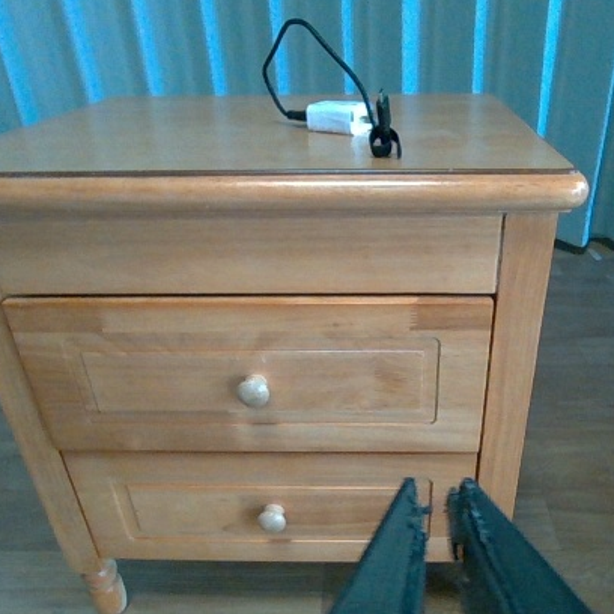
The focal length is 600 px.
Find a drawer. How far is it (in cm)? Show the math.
Pixel: (131, 373)
Edges: (25, 372), (484, 375)
Size in the image = sqrt((484 - 25)^2 + (375 - 372)^2) = 459 px
Actual size: about 37.1 cm
Depth = focal length * actual size / size in the image = 600 * 37.1 / 459 = 48.5 cm
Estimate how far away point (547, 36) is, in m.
1.355
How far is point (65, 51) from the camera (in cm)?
134.1
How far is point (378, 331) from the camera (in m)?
0.458
